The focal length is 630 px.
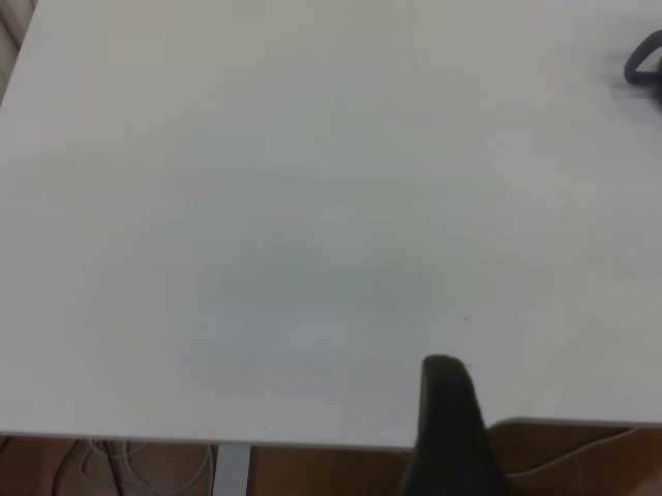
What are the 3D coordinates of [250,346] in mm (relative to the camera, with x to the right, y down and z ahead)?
(-65, 68, 475)

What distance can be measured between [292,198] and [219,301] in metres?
0.107

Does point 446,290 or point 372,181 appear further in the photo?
point 372,181

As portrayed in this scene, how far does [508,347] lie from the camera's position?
0.474 metres

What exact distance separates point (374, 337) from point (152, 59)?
13.52 inches

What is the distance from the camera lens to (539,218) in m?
0.525

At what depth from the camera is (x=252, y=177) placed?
54.3 centimetres

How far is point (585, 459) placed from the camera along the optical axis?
1140 mm

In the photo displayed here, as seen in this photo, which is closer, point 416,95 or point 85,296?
point 85,296

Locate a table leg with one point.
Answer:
(230,470)

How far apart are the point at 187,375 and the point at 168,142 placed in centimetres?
21.5

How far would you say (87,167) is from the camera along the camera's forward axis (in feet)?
1.799

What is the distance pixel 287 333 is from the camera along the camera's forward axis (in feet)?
1.573

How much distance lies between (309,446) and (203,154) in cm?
26.7

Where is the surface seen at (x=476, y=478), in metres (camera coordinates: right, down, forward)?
(0.018, 0.029, 0.084)

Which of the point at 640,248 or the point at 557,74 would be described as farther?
the point at 557,74

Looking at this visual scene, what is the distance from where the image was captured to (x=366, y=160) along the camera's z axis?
551 mm

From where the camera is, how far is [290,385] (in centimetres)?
46.1
